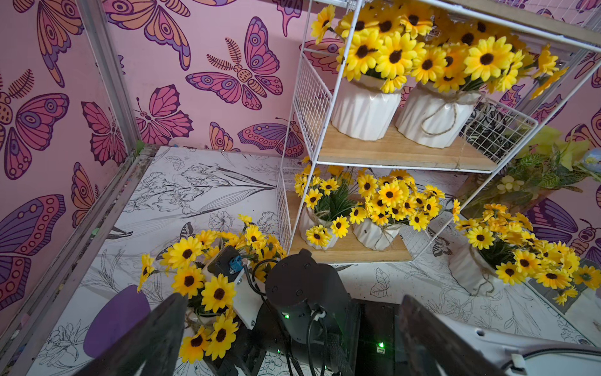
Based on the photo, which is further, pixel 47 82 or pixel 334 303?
pixel 47 82

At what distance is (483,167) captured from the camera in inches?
13.35

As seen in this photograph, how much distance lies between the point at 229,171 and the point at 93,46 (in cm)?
38.8

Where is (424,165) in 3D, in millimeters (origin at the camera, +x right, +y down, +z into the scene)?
(179, -31, 316)

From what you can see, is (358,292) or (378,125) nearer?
(378,125)

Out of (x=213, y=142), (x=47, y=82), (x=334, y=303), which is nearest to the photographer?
(x=334, y=303)

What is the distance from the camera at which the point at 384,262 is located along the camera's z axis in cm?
48.4

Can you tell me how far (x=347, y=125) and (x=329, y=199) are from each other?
0.479ft

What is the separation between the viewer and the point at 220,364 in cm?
24.4

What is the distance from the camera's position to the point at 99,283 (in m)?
0.338

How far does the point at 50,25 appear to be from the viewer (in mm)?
355

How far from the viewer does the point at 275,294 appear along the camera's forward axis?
8.04 inches

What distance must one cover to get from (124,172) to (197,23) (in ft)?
1.314

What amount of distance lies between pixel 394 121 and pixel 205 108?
50.1 cm

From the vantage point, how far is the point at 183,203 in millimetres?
485

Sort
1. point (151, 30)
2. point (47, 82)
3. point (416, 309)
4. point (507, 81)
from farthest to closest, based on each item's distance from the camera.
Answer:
point (151, 30)
point (47, 82)
point (507, 81)
point (416, 309)

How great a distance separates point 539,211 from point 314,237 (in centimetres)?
79.7

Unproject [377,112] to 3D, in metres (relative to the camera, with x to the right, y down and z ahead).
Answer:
(0.105, -0.097, 0.297)

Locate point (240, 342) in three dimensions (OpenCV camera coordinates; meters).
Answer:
(-0.071, 0.169, 0.251)

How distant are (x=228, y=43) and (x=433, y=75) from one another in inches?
18.48

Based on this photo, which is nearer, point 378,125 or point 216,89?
point 378,125

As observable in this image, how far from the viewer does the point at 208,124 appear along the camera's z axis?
0.634 metres

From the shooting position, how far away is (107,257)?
1.211 ft
